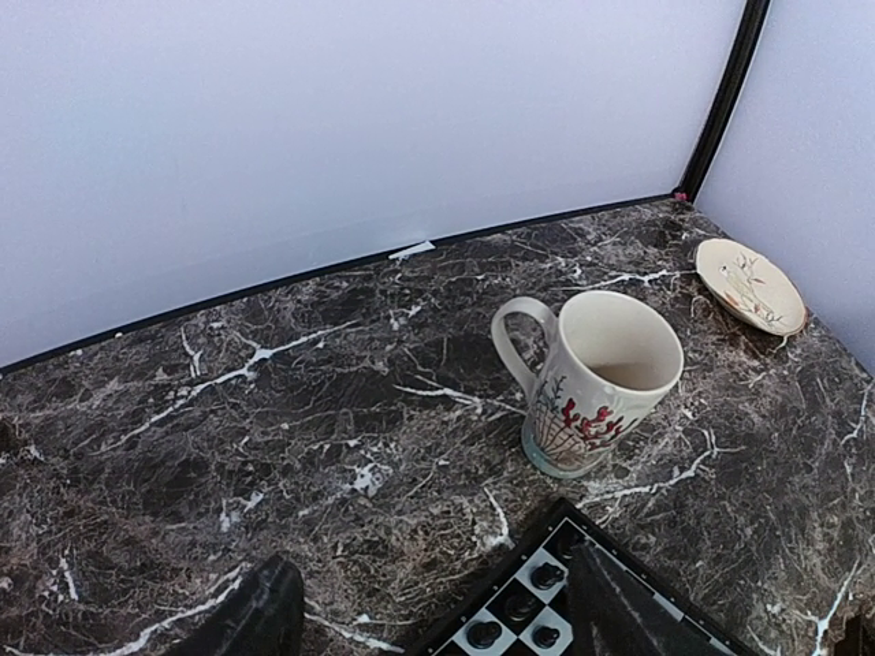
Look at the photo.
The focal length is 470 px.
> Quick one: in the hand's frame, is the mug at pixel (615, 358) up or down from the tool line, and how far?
0.070m down
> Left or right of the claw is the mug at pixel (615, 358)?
right
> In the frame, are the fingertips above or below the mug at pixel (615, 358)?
below
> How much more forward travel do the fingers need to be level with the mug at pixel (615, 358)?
around 0.238m
